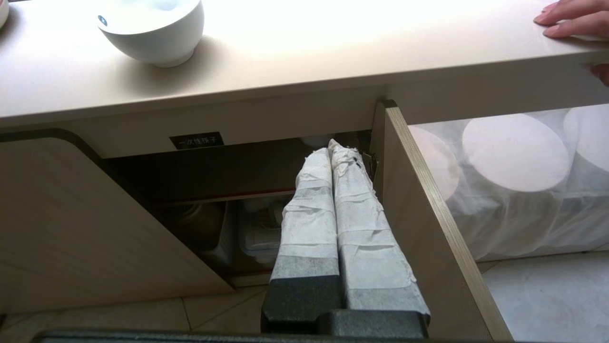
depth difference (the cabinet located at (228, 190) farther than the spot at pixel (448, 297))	44.9 cm.
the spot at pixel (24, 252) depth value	60.4 cm.
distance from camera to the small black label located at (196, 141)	39.8 cm.
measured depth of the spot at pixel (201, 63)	34.9 cm.
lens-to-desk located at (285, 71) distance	33.3 cm.
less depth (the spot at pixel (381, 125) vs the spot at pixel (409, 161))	The spot at pixel (409, 161).
